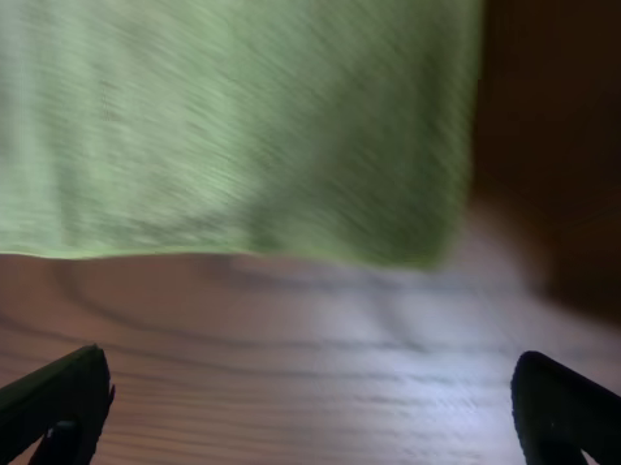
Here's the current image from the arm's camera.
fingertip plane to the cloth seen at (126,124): 9.2 centimetres.
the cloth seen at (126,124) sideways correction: 7.0 centimetres to the left.
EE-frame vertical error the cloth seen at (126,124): 4.0 centimetres up.
